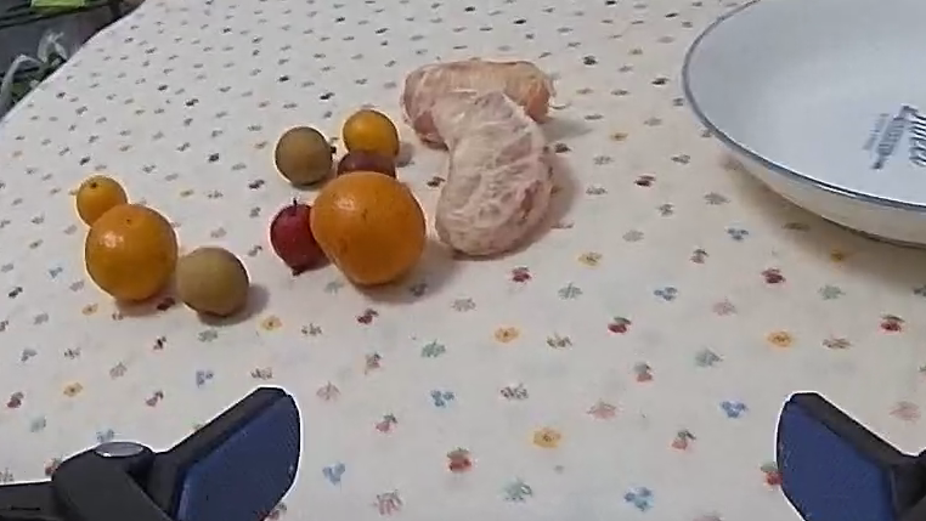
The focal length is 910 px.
Centring the brownish-green round fruit seen at x=209, y=279 horizontally in the frame: does it need to travel right or left?
Options: right | left
right
What horizontal direction, left or right, takes the large orange seen at x=365, y=219 to the brownish-green round fruit seen at x=209, y=279 in this picture?
Options: left | right
left
Compared with 2 cm, is the large orange seen at x=365, y=219 wider?
Options: No | Yes
Yes
